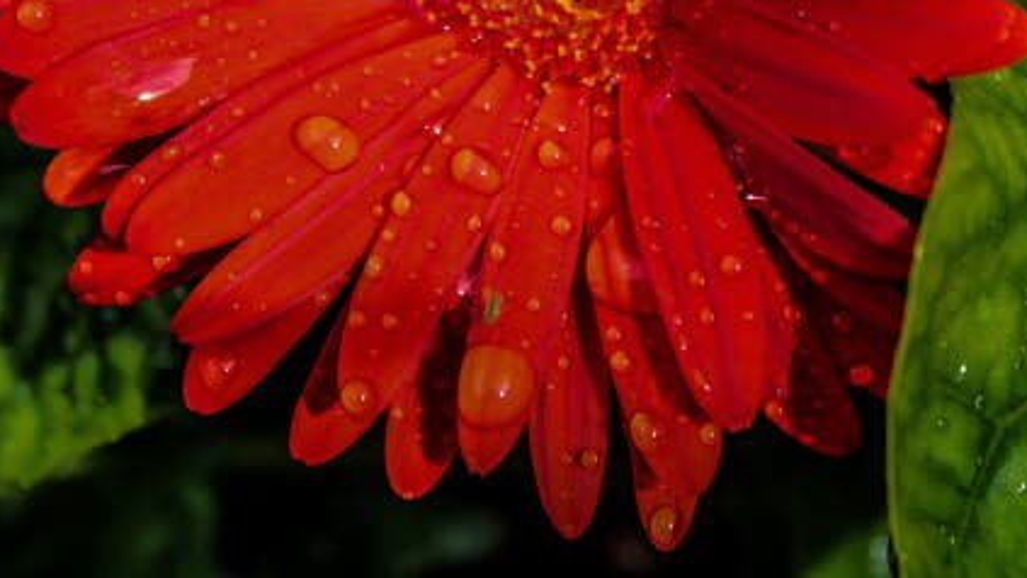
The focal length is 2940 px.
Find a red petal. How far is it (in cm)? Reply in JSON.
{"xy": [180, 64], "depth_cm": 21.7}
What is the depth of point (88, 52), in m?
0.213
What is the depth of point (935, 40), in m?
0.197
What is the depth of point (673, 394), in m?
0.206
